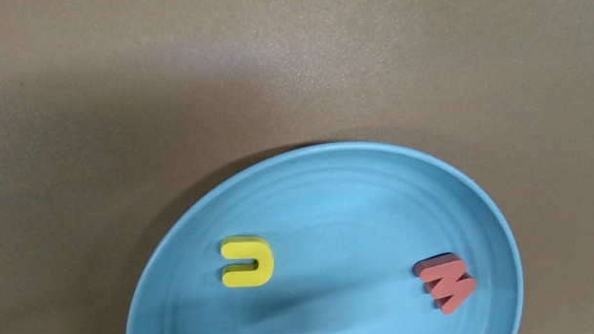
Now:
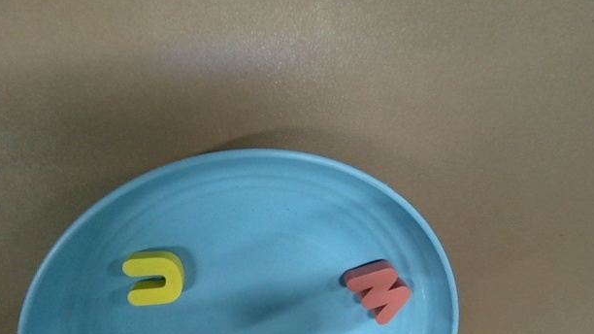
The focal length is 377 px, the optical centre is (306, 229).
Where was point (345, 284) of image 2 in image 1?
[417, 274]
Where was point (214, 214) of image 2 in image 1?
[306, 202]
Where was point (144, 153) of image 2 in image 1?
[247, 143]
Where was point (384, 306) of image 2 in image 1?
[451, 296]
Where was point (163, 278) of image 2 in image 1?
[256, 261]
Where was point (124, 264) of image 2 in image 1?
[223, 247]
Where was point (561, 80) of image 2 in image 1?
out of view
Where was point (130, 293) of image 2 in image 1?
[225, 275]
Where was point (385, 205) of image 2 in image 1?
[466, 199]
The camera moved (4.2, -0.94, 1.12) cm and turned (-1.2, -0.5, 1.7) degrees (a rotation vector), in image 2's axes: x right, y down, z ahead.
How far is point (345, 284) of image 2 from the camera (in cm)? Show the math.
Same point in image 1: (417, 274)
Lens distortion: small
With the camera's turn undone = (417, 274) rotated by (1.2, 0.5, -1.7) degrees = (422, 263)
Disparity in x = 422 - 345 = 77 px
Pixels from centre = 422 - 306 = 116 px
Depth = (focal length * move right - pixels from centre * move ahead) / disparity = (377 * 4.2 - 116 * 1.12) / 77 = (1583.4 - 129.92) / 77 = 1453.48 / 77 = 18.9 cm
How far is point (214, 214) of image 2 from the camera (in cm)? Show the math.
Same point in image 1: (306, 202)
Lens distortion: small
With the camera's turn undone = (306, 202) rotated by (1.2, 0.5, -1.7) degrees = (308, 194)
Disparity in x = 308 - 214 = 94 px
Pixels from centre = 308 - 306 = 2 px
Depth = (focal length * move right - pixels from centre * move ahead) / disparity = (377 * 4.2 - 2 * 1.12) / 94 = (1583.4 - 2.24) / 94 = 1581.16 / 94 = 16.8 cm
